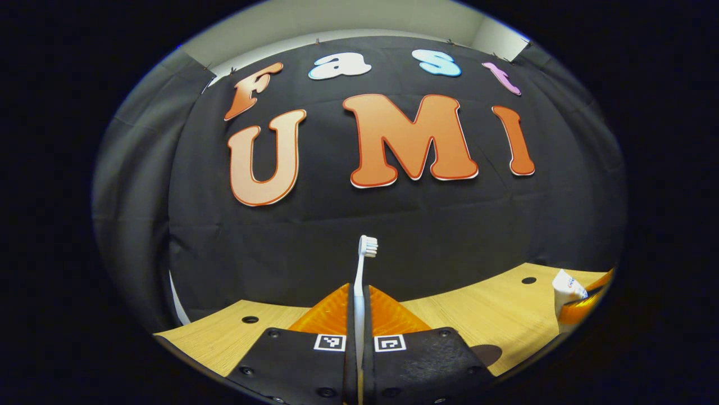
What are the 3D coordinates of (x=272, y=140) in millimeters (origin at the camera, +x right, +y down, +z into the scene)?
(-278, -239, 490)

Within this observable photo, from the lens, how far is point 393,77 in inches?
18.56

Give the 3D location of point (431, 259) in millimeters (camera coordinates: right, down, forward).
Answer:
(209, 173, 474)

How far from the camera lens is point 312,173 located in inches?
18.75

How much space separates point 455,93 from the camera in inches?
18.13

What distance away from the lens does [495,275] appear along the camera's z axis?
1.543 ft

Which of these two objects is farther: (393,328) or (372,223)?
(372,223)

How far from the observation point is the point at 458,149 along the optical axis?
45.8 cm

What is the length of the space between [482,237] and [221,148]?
99.1cm

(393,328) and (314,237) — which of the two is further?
(314,237)

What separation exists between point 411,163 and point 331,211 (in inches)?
10.36

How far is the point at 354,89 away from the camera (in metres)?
0.47

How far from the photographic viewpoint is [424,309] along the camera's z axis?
0.41 metres

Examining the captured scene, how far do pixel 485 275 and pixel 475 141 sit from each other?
517mm

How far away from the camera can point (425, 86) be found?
1.527 feet

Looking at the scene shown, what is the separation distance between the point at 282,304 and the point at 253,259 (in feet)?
0.67
